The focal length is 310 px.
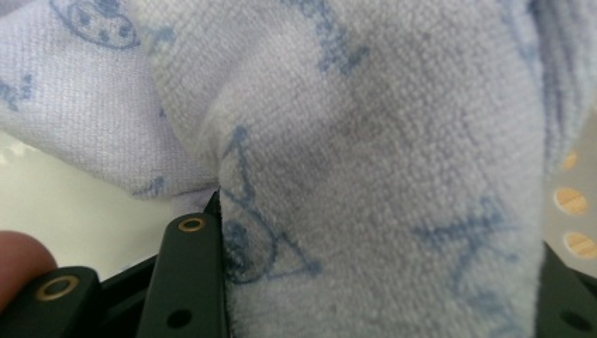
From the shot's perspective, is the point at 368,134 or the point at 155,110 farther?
the point at 155,110

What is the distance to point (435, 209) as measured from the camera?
0.054 metres

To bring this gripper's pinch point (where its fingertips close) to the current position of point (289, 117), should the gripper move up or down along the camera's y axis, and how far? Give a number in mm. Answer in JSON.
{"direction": "up", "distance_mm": 18}

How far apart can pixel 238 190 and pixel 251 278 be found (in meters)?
0.021

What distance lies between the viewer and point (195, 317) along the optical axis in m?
0.054

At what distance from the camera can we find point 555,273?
0.062 m

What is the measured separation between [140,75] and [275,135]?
0.056 m

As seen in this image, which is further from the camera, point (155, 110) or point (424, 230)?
point (155, 110)

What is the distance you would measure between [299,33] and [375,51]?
17 millimetres

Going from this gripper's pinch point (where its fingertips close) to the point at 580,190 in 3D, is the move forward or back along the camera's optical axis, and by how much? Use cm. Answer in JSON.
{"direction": "forward", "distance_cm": 2.5}

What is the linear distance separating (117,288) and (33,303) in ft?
0.051

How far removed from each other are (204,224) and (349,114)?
48mm

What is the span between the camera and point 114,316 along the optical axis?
0.067 m

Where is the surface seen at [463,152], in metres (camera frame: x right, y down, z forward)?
(0.029, -0.003, 0.053)

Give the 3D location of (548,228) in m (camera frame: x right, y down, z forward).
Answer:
(0.112, 0.027, 0.136)

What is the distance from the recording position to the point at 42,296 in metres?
0.062

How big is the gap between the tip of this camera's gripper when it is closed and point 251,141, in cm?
5.2

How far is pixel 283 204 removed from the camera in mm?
69

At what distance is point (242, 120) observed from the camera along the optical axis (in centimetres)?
6.8

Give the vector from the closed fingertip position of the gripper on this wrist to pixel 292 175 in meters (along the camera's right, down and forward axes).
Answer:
(-0.011, -0.006, -0.046)

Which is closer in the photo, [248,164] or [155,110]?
[248,164]

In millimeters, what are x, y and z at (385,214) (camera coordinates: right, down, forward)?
(16, 9, 58)

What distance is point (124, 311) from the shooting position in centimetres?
6.8

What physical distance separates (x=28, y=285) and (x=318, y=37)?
80mm

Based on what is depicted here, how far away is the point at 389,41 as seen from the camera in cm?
5.6
